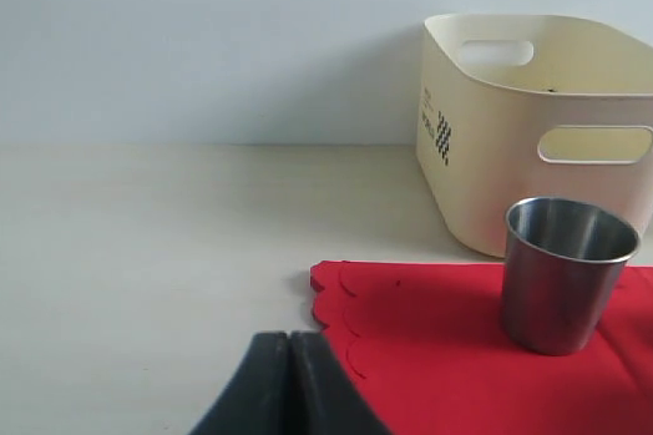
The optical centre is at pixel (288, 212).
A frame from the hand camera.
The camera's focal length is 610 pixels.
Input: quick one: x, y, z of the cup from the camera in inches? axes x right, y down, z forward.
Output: 6.2, 1.5, 14.2
